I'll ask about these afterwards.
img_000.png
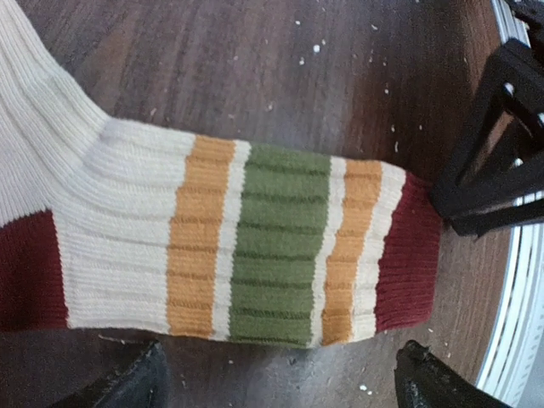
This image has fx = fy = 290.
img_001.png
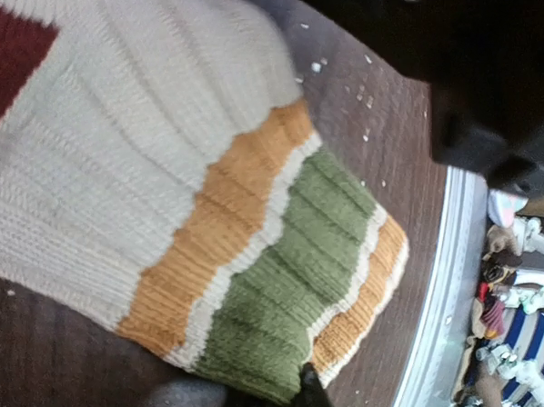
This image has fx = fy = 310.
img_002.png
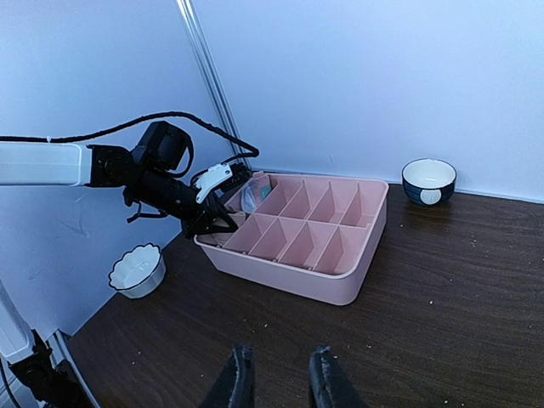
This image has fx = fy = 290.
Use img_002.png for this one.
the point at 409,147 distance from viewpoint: 580 millimeters
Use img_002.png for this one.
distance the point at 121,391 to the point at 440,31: 837 millimeters
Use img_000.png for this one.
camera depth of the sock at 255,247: 102 millimeters
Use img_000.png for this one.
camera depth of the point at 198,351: 100 millimeters
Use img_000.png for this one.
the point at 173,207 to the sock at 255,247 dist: 32 millimeters
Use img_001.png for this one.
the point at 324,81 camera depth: 107 millimeters
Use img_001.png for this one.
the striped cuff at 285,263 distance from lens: 86 millimeters
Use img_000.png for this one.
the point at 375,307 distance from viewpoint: 117 millimeters
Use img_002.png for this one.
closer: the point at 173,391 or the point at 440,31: the point at 173,391
